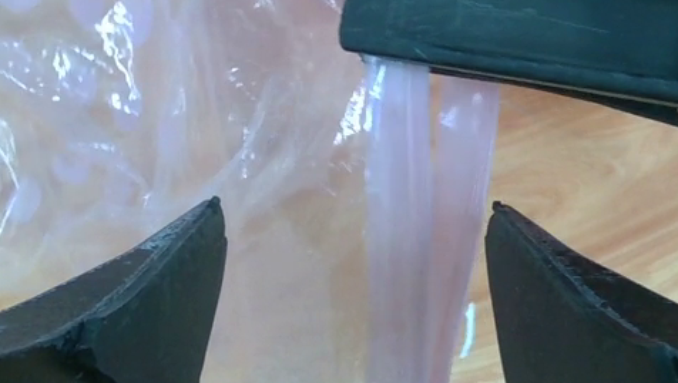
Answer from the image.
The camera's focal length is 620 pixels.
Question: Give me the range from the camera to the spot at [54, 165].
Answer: about 372 millimeters

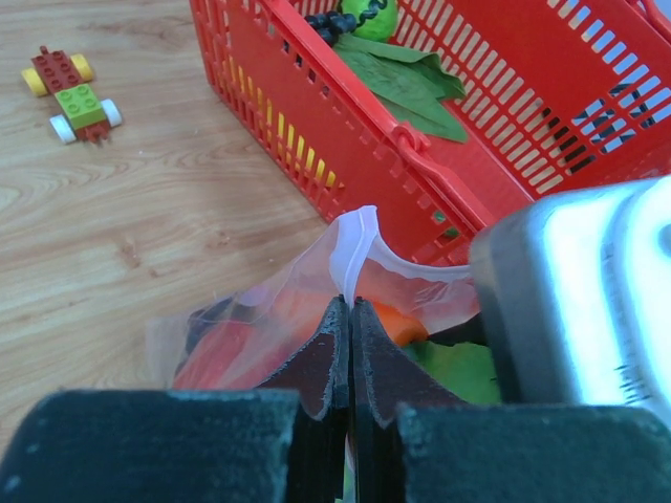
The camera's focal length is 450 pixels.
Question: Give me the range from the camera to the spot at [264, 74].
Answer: about 397 millimeters

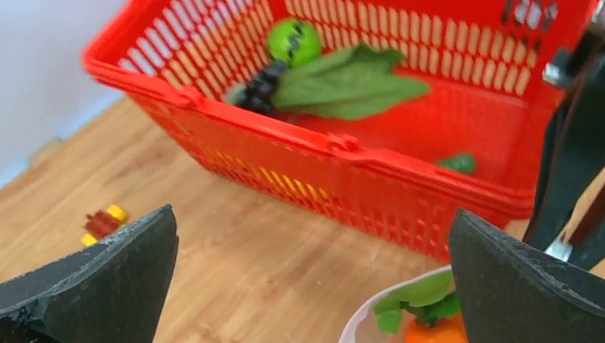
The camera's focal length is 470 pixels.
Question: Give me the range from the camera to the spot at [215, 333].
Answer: about 544 millimeters

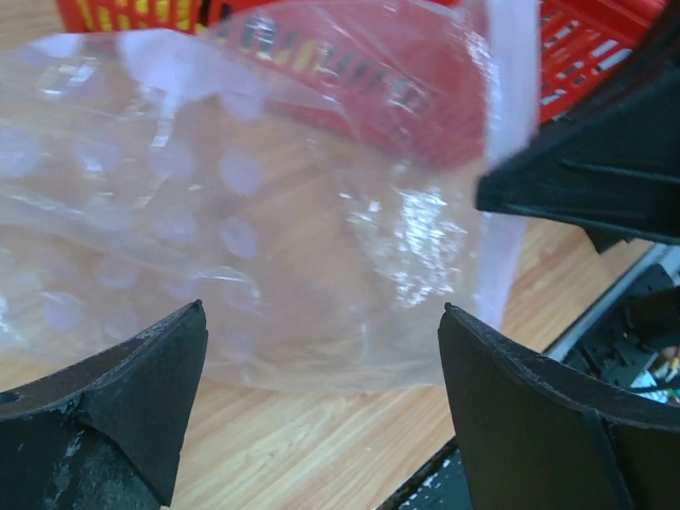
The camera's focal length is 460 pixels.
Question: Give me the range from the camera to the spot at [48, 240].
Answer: about 316 millimeters

